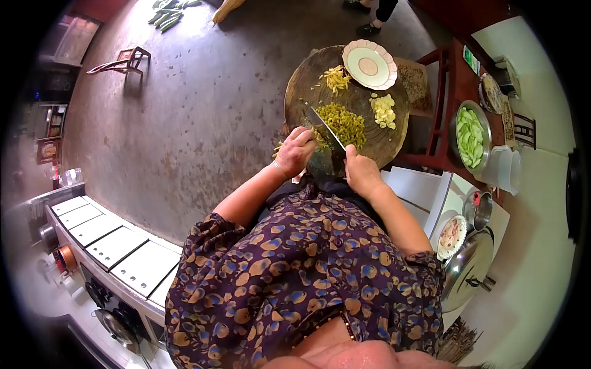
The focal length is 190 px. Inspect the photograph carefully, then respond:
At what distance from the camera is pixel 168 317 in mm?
162

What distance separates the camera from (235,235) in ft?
1.060

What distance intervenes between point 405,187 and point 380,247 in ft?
2.730

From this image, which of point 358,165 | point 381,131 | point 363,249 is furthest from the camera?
point 381,131

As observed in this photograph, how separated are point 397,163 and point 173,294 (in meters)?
1.371

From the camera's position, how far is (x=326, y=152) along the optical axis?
0.495 meters

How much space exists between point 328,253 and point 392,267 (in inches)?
3.41

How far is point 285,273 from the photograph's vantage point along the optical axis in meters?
0.201

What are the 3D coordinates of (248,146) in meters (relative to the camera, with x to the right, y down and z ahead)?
(-0.304, -0.339, 1.257)

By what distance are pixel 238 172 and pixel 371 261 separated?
4.056 feet

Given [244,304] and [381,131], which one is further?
[381,131]

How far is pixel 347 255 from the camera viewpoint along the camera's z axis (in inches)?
9.07

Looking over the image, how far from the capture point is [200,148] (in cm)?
126.2

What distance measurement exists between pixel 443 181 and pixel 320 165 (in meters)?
0.515

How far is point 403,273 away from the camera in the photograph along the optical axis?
202 millimetres

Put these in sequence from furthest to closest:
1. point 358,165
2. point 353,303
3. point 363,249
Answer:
point 358,165 → point 363,249 → point 353,303

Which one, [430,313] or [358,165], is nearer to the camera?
[430,313]

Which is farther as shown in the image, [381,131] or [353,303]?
[381,131]

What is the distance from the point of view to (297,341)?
0.145 m

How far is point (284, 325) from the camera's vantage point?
0.437 feet

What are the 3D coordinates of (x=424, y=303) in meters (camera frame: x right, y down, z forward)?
(0.203, 0.167, 0.203)

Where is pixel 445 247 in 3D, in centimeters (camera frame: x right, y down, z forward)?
(61.3, 20.9, 55.2)

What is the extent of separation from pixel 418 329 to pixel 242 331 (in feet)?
0.655
